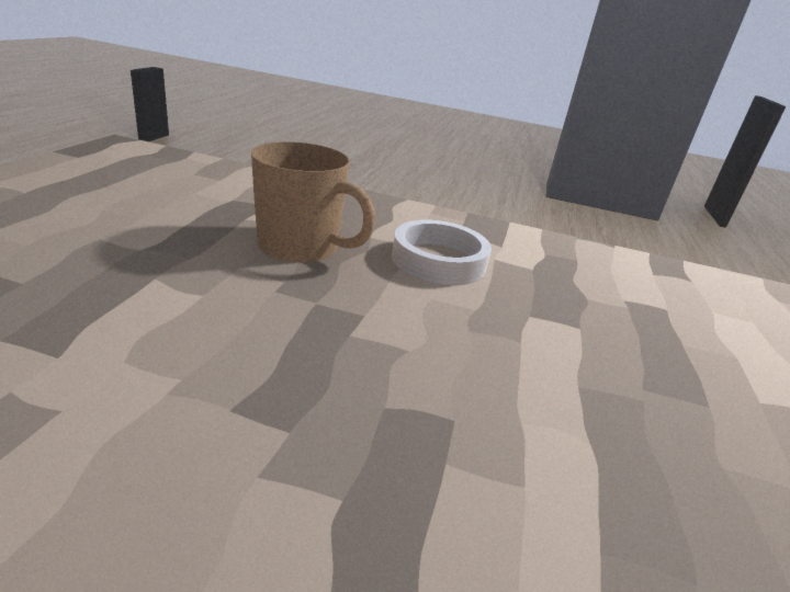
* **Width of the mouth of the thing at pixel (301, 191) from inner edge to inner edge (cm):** 8.4
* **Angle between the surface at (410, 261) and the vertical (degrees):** 0
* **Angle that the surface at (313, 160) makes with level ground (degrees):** 87
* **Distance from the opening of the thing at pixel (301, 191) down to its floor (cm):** 8.2
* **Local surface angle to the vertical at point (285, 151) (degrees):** 3
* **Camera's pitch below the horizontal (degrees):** 30
